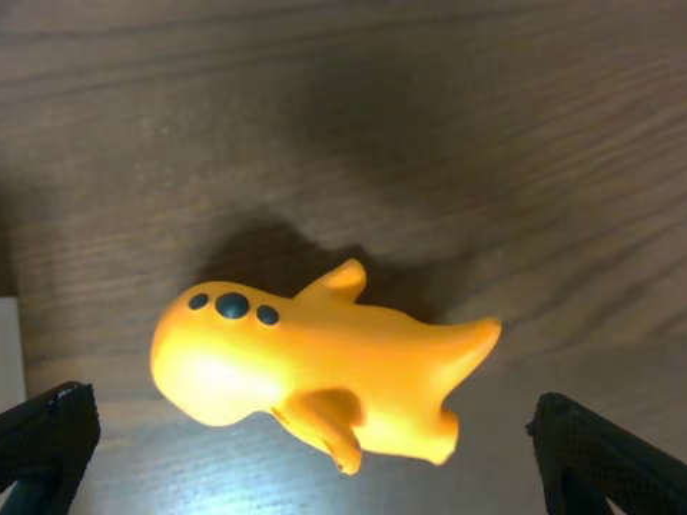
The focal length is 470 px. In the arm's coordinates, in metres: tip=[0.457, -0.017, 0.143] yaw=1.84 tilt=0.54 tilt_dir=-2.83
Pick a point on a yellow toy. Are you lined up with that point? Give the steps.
Yellow toy: pixel (315, 364)
Going straight down, the gripper lands at: (316, 367)
Error right in the image ≈ 0.000 m
Error up in the image ≈ 0.001 m
Image right, in the arm's axes = (cos(yaw), sin(yaw)) = (cos(1.84), sin(1.84)) = (-0.266, 0.964)
Image up, in the arm's axes = (-sin(yaw), cos(yaw)) = (-0.964, -0.266)
Move = error right · image right + error up · image up = 0.000 · (-0.266, 0.964) + 0.001 · (-0.964, -0.266) = (-0.001, 0.000) m
Target = tip + move = (0.457, -0.017) + (-0.001, 0.000) = (0.456, -0.017) m
Distance to move = √((-0.001)² + 0.000²) = 0.001 m
Lined up (within 0.02 m)? 0.001 < 0.02, so yes
